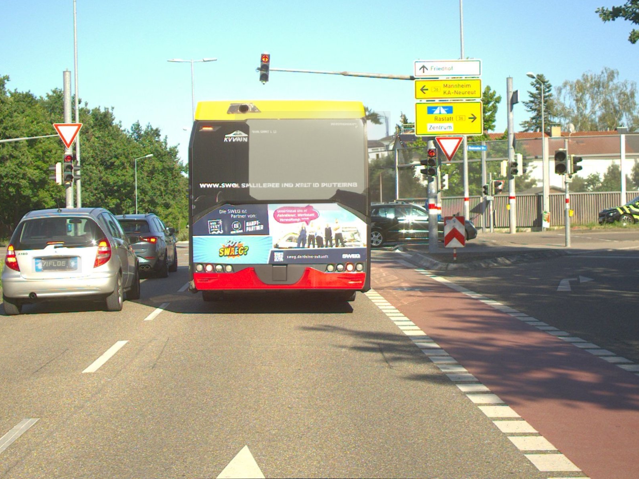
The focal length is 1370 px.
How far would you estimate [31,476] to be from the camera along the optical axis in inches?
313

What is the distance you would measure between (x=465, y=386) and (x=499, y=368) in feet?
4.75

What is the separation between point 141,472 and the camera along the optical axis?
26.5 feet

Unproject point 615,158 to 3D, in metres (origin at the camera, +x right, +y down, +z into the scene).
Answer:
(16.14, -4.42, 74.92)

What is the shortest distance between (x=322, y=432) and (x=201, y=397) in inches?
82.5

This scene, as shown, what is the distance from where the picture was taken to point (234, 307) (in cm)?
2095

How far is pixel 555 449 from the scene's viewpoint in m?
8.90

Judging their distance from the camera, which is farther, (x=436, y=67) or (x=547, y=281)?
(x=436, y=67)

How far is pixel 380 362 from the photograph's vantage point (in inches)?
544

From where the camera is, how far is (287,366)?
531 inches

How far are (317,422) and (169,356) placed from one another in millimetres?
4578

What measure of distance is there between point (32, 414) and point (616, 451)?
439 centimetres

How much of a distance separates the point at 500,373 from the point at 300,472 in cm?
512

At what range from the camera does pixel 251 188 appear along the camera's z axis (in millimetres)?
18904

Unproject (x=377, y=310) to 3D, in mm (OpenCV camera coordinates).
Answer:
(860, 1049, 20419)

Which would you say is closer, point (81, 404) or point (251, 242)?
point (81, 404)

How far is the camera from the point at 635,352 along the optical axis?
1486 cm

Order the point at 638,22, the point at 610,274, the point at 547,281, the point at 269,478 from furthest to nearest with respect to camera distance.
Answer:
the point at 610,274, the point at 547,281, the point at 638,22, the point at 269,478

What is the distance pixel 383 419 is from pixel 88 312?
11.4m

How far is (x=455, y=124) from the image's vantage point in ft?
133

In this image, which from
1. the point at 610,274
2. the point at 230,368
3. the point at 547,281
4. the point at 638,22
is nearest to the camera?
the point at 230,368

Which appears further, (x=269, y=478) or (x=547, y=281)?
(x=547, y=281)

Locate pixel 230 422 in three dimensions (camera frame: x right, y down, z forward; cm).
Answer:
(-64, 131, 990)
